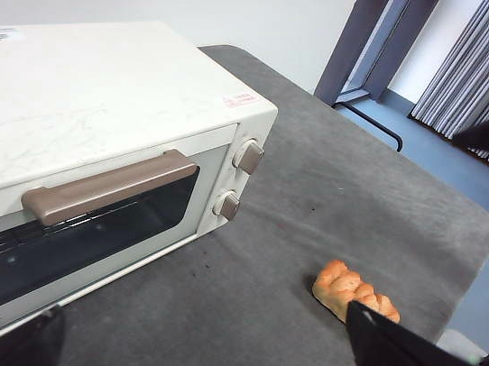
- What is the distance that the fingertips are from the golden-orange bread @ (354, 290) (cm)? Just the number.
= 43
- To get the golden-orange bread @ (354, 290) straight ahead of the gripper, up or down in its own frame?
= down
